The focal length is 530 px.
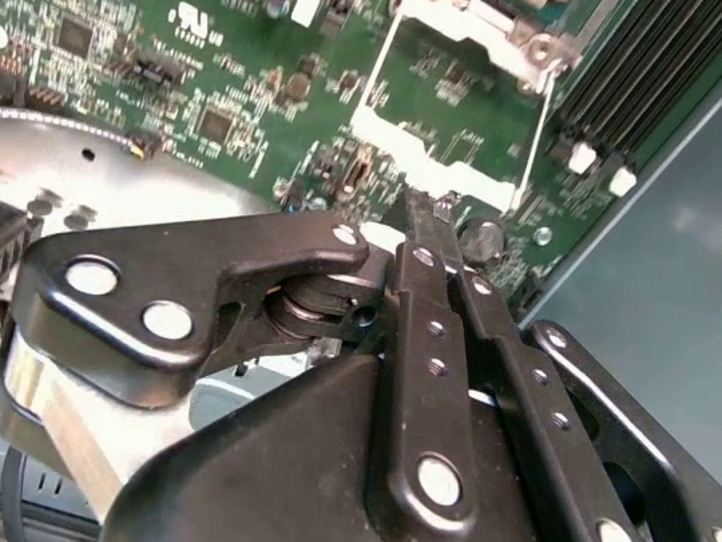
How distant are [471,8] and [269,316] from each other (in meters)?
0.13

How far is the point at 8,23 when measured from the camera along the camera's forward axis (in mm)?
194

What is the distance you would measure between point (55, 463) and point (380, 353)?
0.05 metres

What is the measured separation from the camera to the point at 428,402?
0.242 ft

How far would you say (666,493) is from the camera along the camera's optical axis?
8.9 cm

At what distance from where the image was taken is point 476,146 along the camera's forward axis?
0.700ft

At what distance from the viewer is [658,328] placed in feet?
0.59

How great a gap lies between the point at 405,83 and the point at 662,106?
0.322 ft

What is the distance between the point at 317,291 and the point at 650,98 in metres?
0.17

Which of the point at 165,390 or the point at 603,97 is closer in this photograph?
the point at 165,390

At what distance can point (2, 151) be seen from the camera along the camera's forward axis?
9.39 inches

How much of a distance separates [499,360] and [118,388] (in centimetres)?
6.3

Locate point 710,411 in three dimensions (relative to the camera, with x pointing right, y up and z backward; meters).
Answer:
(0.100, -0.040, -0.149)

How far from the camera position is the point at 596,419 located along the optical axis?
10.4cm

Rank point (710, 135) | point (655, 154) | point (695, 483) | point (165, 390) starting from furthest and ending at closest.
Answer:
point (655, 154) → point (710, 135) → point (695, 483) → point (165, 390)

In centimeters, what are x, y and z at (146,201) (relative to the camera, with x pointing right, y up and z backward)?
(-10.1, 3.3, -25.1)

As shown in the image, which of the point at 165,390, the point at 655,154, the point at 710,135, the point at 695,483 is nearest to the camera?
the point at 165,390

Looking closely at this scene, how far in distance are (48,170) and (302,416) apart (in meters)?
0.23

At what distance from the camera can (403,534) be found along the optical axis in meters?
0.06

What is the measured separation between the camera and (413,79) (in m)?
0.20

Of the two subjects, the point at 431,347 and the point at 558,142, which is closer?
the point at 431,347

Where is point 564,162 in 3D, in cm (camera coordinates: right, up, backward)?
(8.5, 4.5, -21.6)
